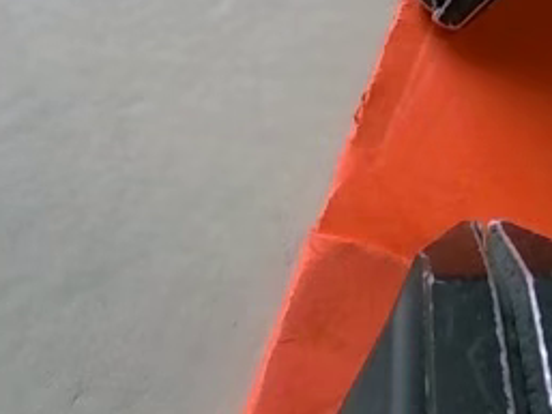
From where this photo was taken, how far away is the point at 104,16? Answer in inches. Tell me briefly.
About 4.9 inches.
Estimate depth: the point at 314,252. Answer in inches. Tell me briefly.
I'd say 4.2 inches.
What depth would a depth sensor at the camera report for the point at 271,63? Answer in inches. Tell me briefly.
Estimated at 4.7 inches.
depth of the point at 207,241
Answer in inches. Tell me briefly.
The point at 207,241 sits about 4.3 inches away.
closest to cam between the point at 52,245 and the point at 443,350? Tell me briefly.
The point at 443,350, by the look of it.
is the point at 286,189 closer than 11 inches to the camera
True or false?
True.
